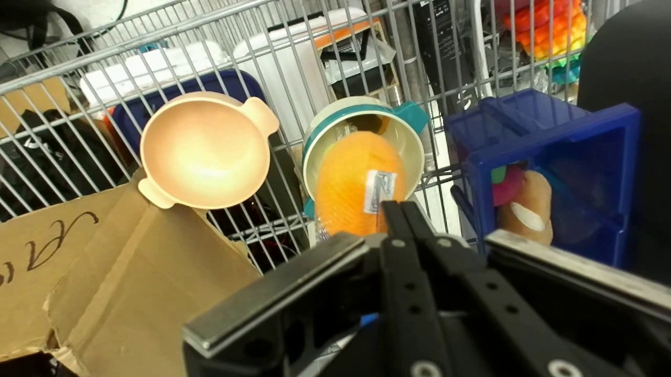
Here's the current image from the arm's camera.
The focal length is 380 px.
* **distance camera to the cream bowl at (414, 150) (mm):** 393
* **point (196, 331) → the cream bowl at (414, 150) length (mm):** 335
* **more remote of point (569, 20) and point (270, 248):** point (569, 20)
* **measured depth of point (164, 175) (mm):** 379
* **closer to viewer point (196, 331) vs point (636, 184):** point (196, 331)
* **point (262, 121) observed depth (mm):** 355
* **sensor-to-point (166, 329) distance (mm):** 341
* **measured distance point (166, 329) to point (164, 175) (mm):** 144
